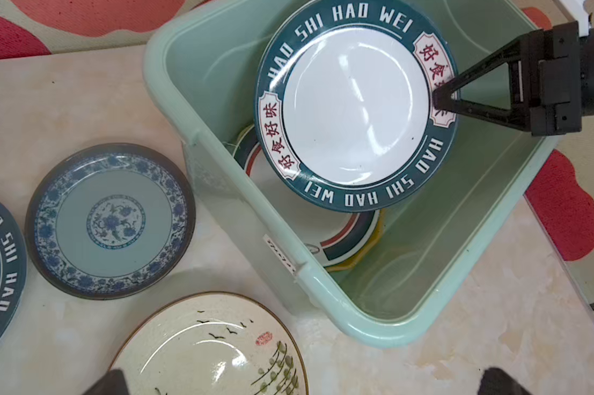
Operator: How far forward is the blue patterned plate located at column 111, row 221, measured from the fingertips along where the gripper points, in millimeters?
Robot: 253 mm along the approach axis.
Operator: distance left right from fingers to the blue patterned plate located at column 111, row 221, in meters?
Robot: That's 0.195 m left.
